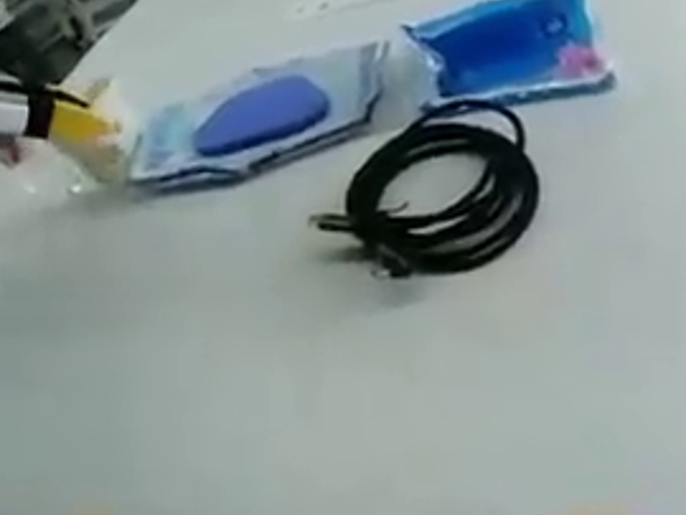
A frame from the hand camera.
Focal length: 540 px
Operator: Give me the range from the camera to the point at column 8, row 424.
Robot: 28.7 centimetres
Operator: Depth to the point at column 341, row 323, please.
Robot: 24.8 centimetres
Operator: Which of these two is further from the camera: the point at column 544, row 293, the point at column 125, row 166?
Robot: The point at column 125, row 166
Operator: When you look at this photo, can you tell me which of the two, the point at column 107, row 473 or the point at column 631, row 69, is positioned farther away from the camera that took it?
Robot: The point at column 631, row 69
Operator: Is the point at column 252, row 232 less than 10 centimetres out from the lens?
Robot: No
